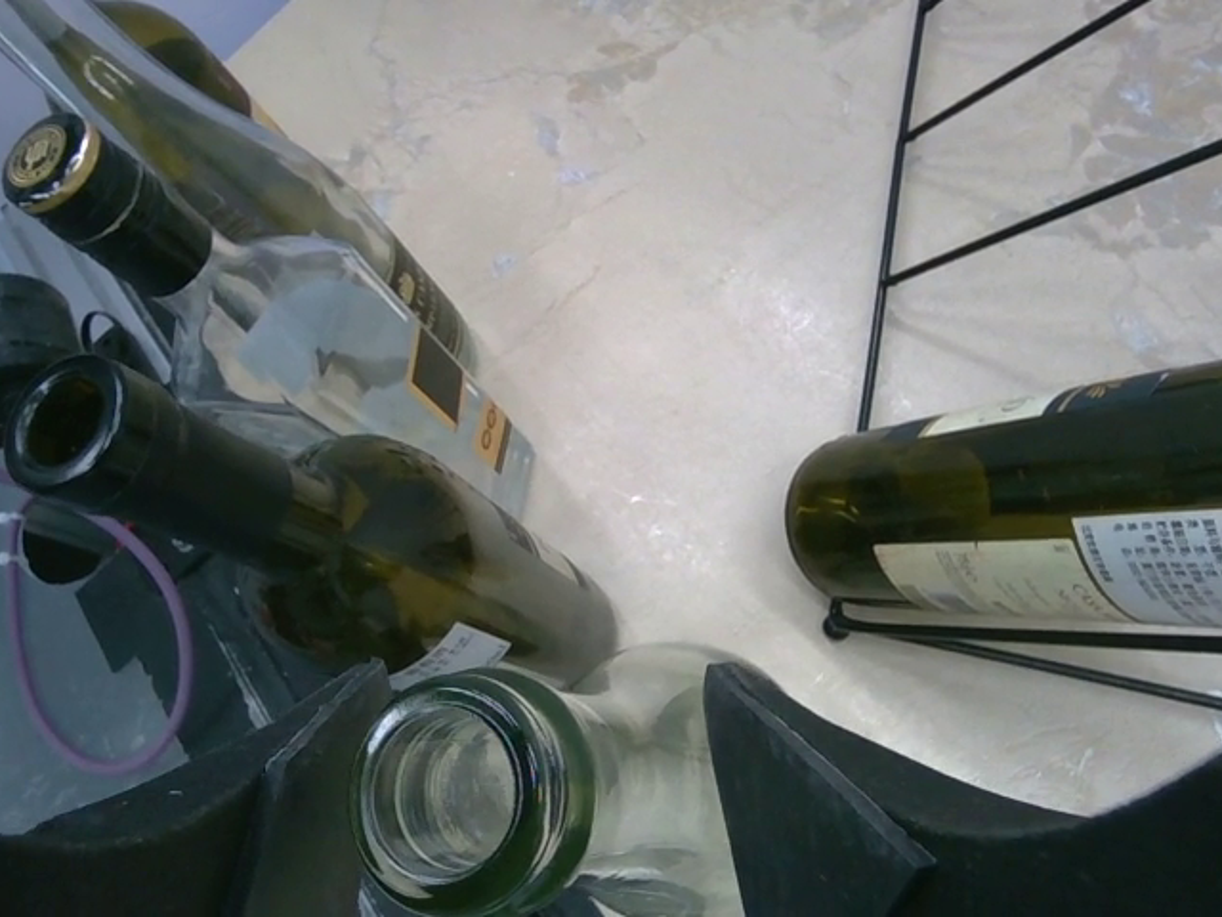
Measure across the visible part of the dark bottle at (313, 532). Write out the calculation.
True span ≈ 6.0 cm
Opposite edges: (262, 621), (369, 436)
Span in pixels = √((369 - 262)² + (621 - 436)²) = 214 px
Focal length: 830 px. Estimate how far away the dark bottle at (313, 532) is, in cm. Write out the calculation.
Distance = focal length × true span / span in pixels = 830 × 6.0 / 214 = 23.3 cm
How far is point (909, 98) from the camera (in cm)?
44.7
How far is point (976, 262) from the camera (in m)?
0.411
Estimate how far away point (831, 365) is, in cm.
41.7
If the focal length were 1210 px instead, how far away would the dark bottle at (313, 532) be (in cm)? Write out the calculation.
Distance = focal length × true span / span in pixels = 1210 × 6.0 / 214 = 33.9 cm
